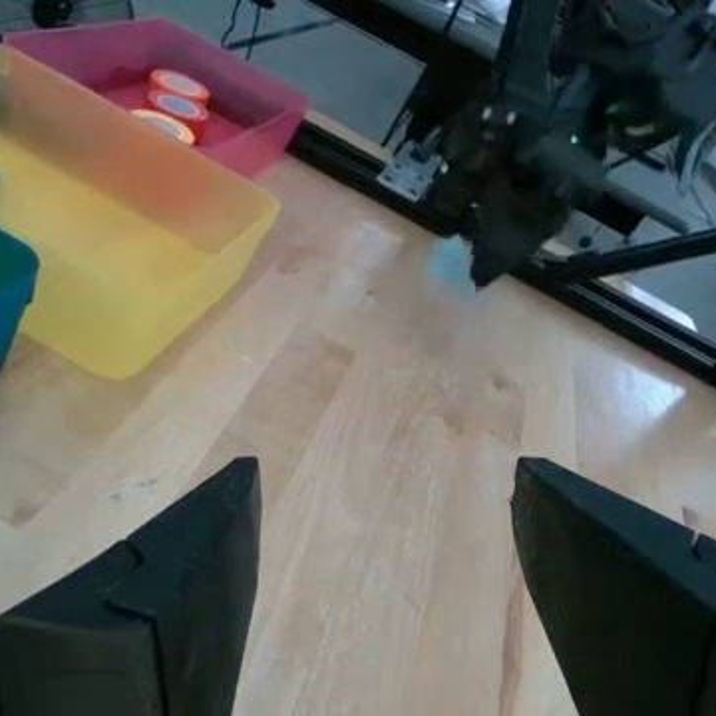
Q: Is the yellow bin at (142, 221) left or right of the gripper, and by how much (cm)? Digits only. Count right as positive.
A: -15
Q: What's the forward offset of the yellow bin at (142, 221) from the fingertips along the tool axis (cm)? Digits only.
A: 41
